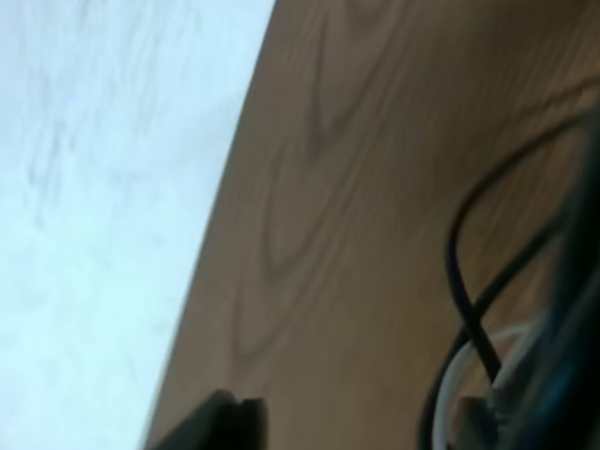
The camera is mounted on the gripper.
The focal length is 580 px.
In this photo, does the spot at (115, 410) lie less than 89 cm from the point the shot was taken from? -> Yes.
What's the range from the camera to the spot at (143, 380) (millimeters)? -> 575 mm.
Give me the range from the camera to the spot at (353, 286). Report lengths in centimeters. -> 39.8 cm.
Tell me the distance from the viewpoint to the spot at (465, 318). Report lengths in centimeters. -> 33.1 cm.
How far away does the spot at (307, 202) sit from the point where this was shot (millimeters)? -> 436 mm.
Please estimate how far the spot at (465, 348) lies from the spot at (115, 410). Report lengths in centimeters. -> 37.8 cm.
